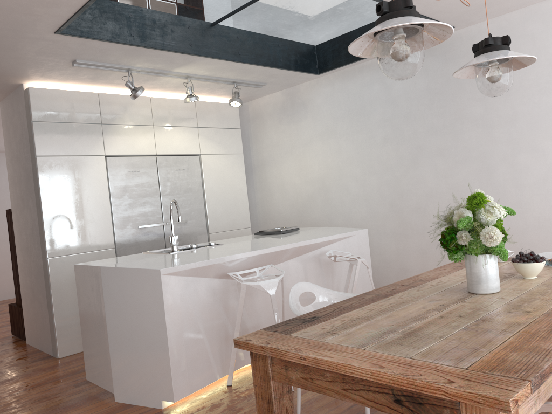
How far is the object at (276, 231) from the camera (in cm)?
451.9
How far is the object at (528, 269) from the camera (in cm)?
224.0
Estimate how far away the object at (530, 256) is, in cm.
224.0
